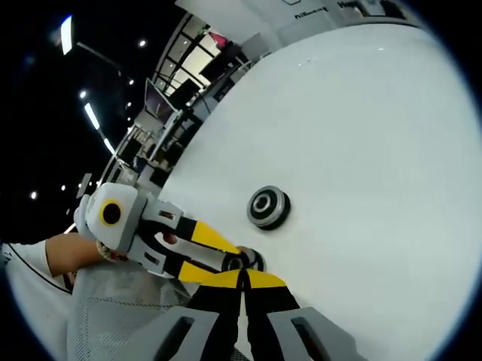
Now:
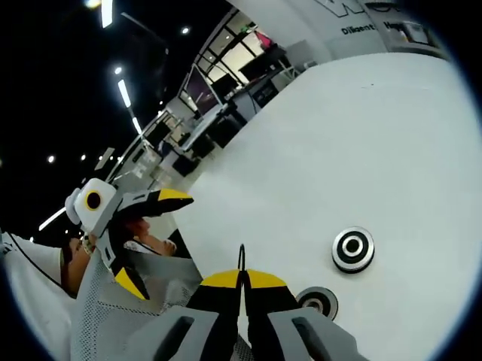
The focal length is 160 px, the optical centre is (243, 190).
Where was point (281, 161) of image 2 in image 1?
[222, 150]
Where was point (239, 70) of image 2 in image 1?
[200, 73]
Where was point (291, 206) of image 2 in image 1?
[226, 185]
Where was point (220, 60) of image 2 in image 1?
[180, 67]
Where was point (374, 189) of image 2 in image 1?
[293, 151]
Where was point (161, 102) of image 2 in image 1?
[129, 118]
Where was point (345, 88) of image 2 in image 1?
[284, 71]
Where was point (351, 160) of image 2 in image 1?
[275, 133]
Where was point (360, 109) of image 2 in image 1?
[292, 86]
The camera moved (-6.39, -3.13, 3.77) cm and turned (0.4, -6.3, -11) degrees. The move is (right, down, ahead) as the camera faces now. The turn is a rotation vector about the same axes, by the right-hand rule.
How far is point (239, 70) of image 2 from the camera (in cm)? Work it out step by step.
Same point in image 1: (200, 73)
Lens distortion: too large to triangulate
Depth by eye ≈ 259.3 cm
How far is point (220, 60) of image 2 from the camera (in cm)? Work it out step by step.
Same point in image 1: (180, 67)
Lens distortion: too large to triangulate
Depth by eye ≈ 277.0 cm
